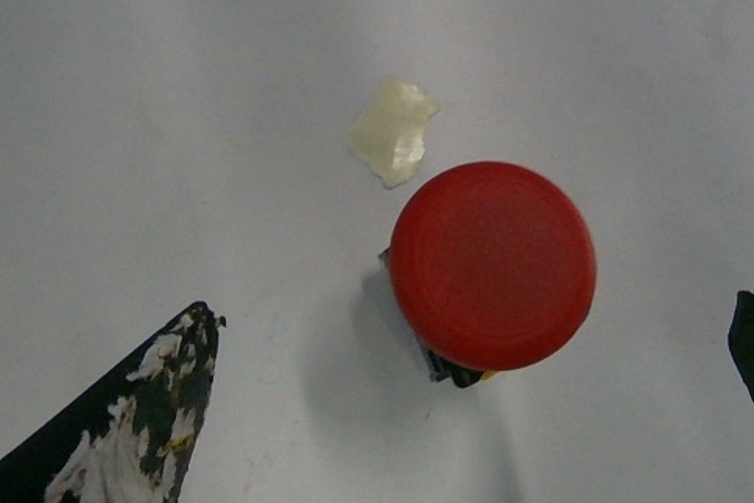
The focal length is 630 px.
Please check if the pale yellowish scrap seen at (393, 131)'s width goes beyond 5 centimeters. Answer yes or no. no
Please check if the button seen at (493, 265)'s width goes beyond 7.7 centimeters. Answer yes or no. no
For this image, determine the depth of the button seen at (493, 265). It's roughly 10.8 centimeters from the lens.
